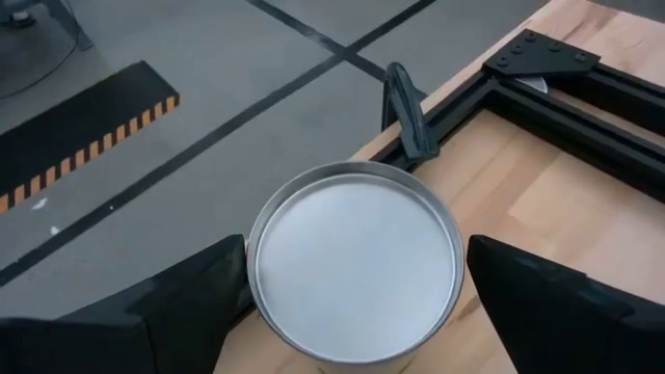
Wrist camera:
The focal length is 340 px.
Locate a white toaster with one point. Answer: I don't see any white toaster in this image.
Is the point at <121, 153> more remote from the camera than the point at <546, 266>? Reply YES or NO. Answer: YES
